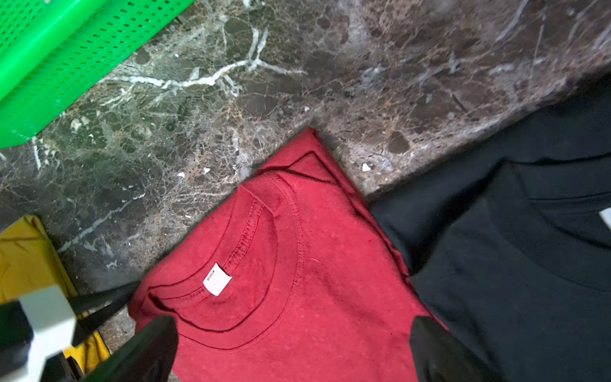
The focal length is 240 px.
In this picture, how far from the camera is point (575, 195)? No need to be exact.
~17 centimeters
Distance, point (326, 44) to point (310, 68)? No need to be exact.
~2 centimeters
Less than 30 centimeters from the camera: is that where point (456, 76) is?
Yes
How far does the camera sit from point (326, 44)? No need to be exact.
~19 centimeters
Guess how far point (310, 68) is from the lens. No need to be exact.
~20 centimeters
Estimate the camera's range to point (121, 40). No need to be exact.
~19 centimeters
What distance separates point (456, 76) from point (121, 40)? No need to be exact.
~27 centimeters
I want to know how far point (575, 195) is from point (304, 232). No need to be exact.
~18 centimeters
